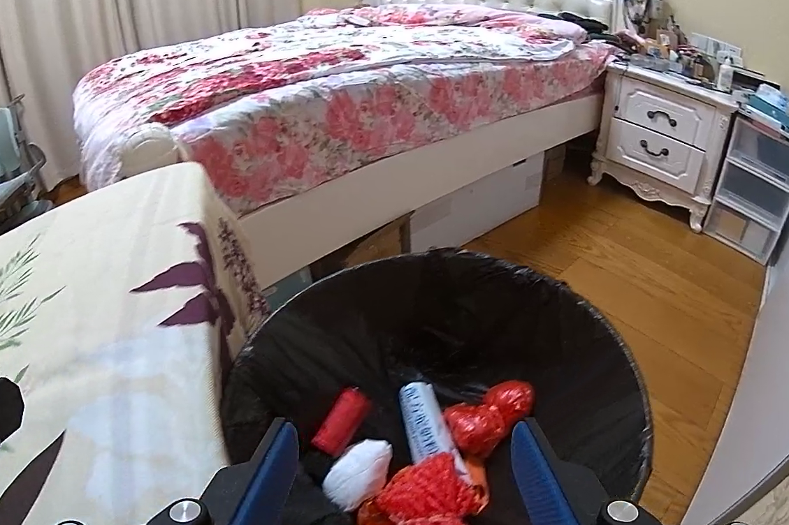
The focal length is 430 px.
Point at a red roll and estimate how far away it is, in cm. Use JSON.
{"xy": [342, 418], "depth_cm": 31.2}
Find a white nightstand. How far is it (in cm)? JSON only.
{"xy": [657, 142], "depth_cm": 135.8}
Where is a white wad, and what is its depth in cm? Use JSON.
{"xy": [360, 470], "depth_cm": 29.6}
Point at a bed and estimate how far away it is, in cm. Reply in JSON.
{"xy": [349, 79], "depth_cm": 74.6}
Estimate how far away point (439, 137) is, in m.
0.977
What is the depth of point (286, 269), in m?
0.872
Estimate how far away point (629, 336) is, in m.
1.050
